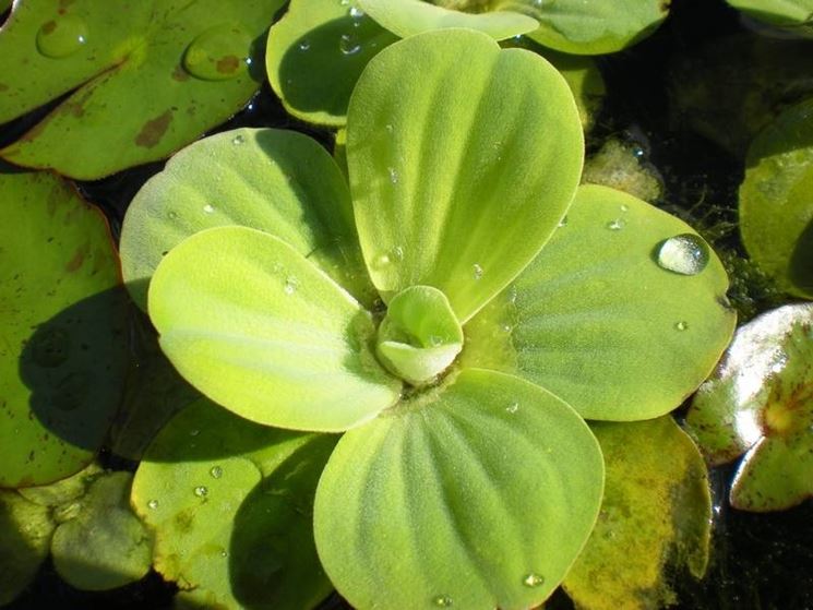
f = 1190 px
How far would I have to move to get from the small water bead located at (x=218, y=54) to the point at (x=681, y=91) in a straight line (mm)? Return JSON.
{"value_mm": 83}

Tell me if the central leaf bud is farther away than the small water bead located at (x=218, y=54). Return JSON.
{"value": false}

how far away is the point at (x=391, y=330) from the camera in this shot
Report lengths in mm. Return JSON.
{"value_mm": 173}

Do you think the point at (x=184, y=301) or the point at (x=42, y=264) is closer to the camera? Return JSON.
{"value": "point at (x=184, y=301)"}

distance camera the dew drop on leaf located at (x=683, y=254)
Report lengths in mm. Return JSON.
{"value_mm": 175}

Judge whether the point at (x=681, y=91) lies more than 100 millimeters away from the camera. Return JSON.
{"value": true}

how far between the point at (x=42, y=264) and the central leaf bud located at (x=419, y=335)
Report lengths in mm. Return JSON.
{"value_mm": 67}

